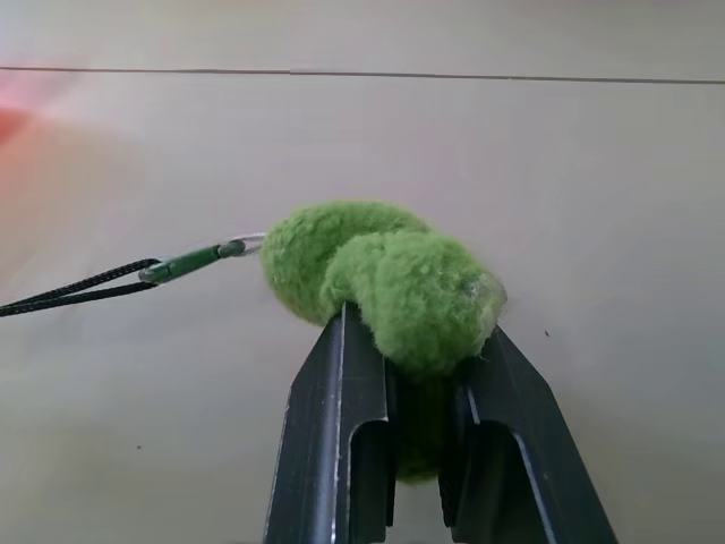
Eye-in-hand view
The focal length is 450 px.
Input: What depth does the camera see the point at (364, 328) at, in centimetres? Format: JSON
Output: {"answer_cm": 7.3}
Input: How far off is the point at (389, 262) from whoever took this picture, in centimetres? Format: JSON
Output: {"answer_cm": 7.2}
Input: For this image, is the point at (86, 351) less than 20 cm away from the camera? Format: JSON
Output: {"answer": true}
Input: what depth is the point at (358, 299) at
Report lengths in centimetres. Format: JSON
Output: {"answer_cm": 7.6}
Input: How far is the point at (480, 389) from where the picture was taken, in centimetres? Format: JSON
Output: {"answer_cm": 6.3}
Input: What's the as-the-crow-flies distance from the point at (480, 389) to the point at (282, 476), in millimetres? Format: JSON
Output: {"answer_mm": 29}
